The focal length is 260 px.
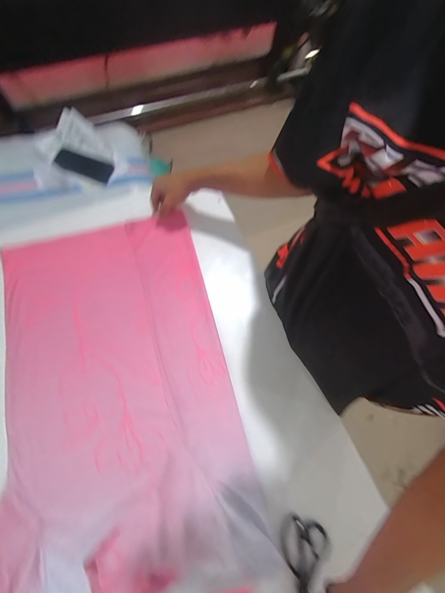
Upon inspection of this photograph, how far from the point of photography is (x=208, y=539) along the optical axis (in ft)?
1.43

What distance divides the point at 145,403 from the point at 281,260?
388 millimetres

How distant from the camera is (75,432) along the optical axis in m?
0.49

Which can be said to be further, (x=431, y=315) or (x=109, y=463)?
(x=109, y=463)

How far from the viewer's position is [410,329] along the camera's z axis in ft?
0.68

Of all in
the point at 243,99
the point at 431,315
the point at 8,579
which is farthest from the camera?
the point at 243,99

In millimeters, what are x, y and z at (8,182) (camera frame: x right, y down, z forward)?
(-619, -331, 755)

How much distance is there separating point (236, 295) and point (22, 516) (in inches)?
21.57

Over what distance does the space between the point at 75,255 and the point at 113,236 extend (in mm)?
95

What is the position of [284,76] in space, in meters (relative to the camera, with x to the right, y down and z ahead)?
(0.424, -1.496, 1.777)

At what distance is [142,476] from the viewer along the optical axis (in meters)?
0.47

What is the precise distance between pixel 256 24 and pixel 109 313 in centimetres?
182.1

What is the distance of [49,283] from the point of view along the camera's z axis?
56.9 cm

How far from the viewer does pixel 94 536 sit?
1.406ft

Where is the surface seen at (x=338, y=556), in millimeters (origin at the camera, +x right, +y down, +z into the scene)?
(196, 439, 442)

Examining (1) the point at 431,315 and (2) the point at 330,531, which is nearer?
(1) the point at 431,315

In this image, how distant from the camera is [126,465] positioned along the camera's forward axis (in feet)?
1.57

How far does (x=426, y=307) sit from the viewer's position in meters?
0.19

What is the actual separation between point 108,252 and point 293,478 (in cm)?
60.8

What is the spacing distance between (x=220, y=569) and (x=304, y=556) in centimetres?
14.6

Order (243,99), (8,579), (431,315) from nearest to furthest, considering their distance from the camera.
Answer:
(431,315), (8,579), (243,99)

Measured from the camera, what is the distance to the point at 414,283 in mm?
196

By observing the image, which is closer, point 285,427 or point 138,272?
point 285,427
